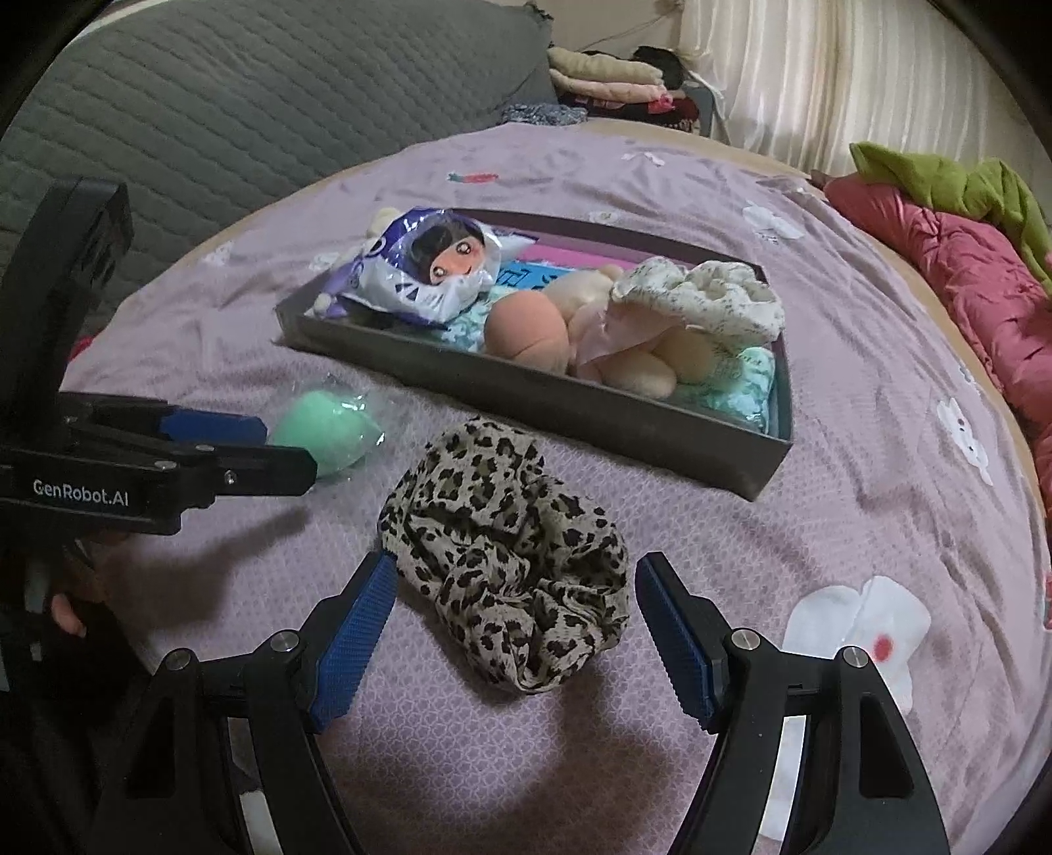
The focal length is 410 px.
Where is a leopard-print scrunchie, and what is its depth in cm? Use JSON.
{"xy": [510, 560], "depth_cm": 13.6}
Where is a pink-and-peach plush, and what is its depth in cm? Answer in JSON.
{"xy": [592, 336], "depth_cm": 17.1}
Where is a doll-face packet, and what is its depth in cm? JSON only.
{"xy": [434, 264], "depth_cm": 20.2}
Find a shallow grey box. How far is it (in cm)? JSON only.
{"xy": [540, 402], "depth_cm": 17.7}
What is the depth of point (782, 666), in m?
0.060
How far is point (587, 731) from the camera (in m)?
0.109
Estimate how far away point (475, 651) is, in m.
0.111
